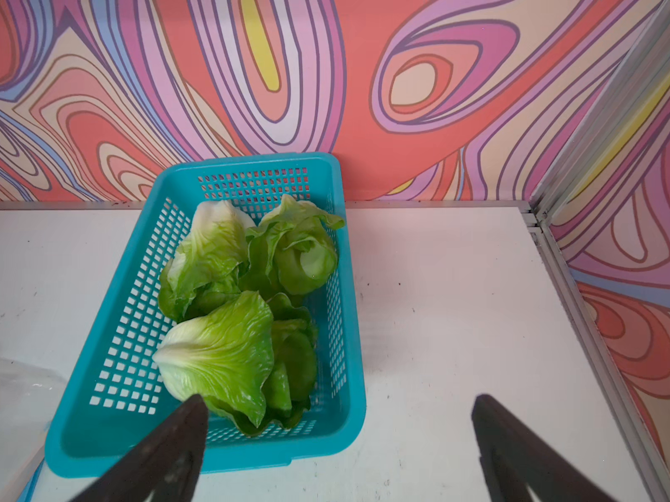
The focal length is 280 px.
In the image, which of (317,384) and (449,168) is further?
(449,168)

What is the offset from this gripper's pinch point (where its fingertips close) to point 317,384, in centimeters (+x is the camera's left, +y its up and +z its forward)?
(2.3, -10.0, 24.5)

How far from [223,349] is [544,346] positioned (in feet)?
1.268

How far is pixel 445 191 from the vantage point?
51.0cm

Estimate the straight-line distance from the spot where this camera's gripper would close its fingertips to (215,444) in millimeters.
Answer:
198

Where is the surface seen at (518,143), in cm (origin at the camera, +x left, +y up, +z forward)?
(-28.5, 15.6, 43.3)

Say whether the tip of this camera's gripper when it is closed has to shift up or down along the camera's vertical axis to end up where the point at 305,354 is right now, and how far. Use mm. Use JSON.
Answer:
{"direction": "down", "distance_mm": 53}

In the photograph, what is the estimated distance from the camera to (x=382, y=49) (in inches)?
13.89

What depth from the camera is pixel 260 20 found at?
13.33 inches

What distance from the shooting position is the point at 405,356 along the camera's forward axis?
35.9cm

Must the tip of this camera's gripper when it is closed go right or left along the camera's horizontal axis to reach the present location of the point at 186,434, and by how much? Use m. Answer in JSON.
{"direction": "left", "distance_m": 0.045}

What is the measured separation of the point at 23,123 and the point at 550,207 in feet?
2.897

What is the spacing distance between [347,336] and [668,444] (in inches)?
15.98

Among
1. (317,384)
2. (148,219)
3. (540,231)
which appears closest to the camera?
(317,384)

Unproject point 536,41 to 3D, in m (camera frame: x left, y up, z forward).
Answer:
(-0.242, 0.234, 0.333)

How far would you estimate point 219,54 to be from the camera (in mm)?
368

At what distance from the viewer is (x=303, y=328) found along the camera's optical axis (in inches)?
11.92

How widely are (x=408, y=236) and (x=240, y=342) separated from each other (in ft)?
1.005

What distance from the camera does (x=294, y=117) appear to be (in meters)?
0.427

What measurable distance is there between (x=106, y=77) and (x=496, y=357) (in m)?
0.633

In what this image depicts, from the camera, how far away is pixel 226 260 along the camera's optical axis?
0.327 metres

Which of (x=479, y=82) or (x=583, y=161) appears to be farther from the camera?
(x=583, y=161)

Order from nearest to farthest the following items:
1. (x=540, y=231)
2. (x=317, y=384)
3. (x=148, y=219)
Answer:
1. (x=317, y=384)
2. (x=148, y=219)
3. (x=540, y=231)

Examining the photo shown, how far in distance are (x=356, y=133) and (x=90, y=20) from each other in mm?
358

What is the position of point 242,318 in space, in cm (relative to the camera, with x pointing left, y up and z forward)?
(8.9, -6.1, 27.3)

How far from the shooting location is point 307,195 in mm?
455

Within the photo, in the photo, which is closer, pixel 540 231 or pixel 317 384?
pixel 317 384
